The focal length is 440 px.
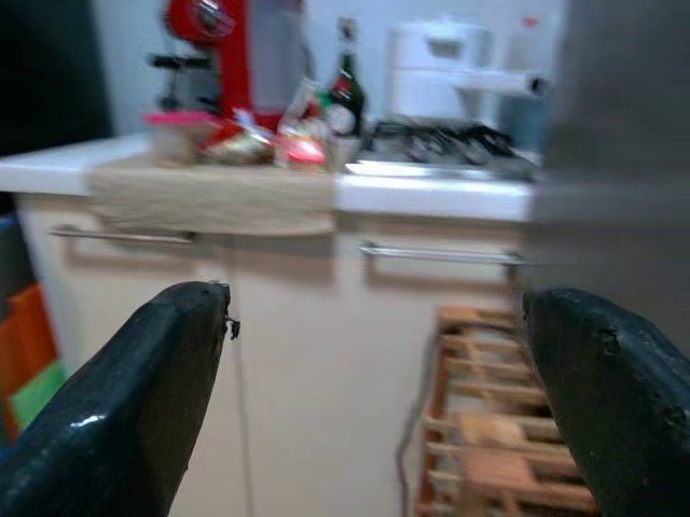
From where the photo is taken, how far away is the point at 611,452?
0.070 metres

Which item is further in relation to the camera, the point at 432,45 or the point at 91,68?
the point at 91,68

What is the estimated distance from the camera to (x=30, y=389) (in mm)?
673

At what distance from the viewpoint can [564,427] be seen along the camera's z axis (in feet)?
0.282

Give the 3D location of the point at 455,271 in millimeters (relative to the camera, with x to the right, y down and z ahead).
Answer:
(148, 20, 578)

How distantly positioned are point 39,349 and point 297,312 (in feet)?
1.395

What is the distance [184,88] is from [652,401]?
1.066 metres

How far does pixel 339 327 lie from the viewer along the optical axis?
0.629 m

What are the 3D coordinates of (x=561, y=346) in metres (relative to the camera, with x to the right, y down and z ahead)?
(0.043, 0.018, 0.087)

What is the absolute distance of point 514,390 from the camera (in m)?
0.439

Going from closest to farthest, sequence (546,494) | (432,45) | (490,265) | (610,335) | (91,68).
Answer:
(610,335)
(546,494)
(490,265)
(432,45)
(91,68)

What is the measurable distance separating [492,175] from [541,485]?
364 mm

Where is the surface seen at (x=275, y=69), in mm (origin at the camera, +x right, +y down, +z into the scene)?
(-135, -369, 851)

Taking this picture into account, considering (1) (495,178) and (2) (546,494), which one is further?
(1) (495,178)

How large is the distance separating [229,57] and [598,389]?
0.904m

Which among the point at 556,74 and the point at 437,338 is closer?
the point at 556,74

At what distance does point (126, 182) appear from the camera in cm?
55.9

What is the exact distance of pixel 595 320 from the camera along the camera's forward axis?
0.076 m

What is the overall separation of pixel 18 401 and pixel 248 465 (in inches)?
14.61

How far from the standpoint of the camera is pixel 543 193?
474mm

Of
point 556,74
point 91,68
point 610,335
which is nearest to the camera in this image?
point 610,335

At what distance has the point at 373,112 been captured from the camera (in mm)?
1014

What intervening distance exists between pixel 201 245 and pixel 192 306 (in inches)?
21.75
